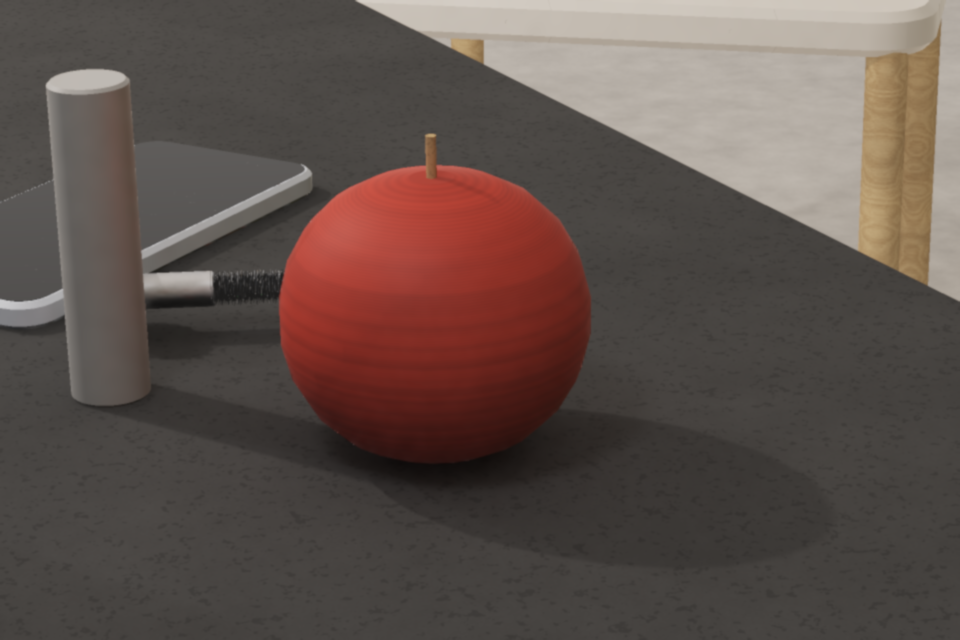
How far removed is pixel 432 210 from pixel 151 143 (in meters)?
0.271

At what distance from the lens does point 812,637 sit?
0.515 m

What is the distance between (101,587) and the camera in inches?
21.32

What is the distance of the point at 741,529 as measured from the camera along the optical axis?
1.847 feet

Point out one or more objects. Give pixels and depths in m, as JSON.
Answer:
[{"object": "cylinder", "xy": [99, 236], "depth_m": 0.617}]

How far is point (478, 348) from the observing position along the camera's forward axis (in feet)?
1.843

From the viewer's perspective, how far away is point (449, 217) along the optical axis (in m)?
0.569

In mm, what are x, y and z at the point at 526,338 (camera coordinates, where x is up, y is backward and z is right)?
(-4, -567, 11)

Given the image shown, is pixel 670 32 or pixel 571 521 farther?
pixel 670 32

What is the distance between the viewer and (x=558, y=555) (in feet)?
1.812

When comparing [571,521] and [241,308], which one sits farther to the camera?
[241,308]

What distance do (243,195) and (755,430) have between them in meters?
0.219

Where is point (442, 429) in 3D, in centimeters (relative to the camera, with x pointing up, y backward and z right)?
(-2.5, -57.1, -0.9)

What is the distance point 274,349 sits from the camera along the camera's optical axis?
2.199ft

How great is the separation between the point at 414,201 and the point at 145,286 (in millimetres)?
128

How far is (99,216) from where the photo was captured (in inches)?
24.23

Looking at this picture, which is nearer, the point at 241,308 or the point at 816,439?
the point at 816,439

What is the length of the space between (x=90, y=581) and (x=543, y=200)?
27.9 centimetres
